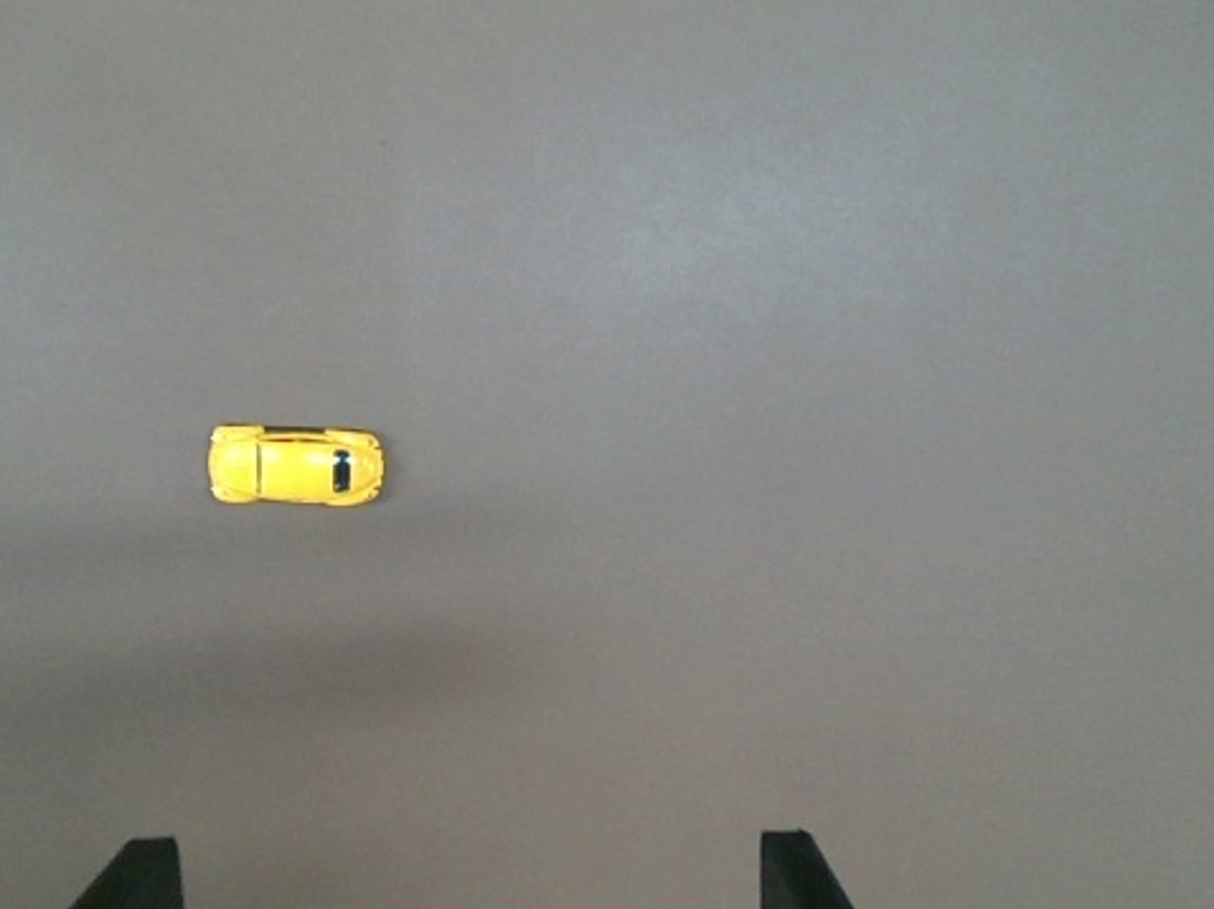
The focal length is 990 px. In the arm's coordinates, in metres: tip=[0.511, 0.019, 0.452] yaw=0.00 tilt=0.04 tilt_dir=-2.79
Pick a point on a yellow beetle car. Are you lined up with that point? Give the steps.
Yellow beetle car: at (333, 468)
Where the gripper would land: (542, 493)
Offset right in the picture: about -0.121 m
Offset up in the picture: about 0.021 m
Picture right, in the arm's axes = (cos(yaw), sin(yaw)) = (cos(0.00), sin(0.00)) = (1.000, 0.000)
Picture up, in the arm's axes = (-sin(yaw), cos(yaw)) = (0.000, 1.000)
Move = offset right * picture right + offset up * picture up = -0.121 * (1.000, 0.000) + 0.021 * (0.000, 1.000) = (-0.121, 0.021) m
Target = tip + move = (0.511, 0.019) + (-0.121, 0.021) = (0.390, 0.040) m
Length of the move = sqrt((-0.121)^2 + 0.021^2) = 0.123 m
Lined up (within 0.02 m)? 0.123 >= 0.02, so no
